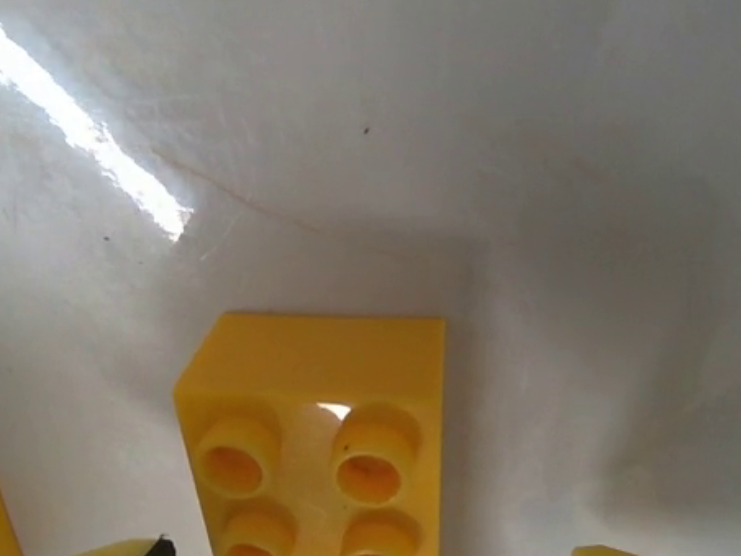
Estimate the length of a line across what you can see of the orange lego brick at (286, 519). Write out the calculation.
True span ≈ 3.1 cm
Edge pixels: (204, 517), (438, 523)
Span in the image = √((438 − 204)² + (523 − 517)²) = 234 px
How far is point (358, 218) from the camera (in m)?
0.082
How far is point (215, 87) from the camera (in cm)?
7.6
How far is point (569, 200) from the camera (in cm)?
7.7
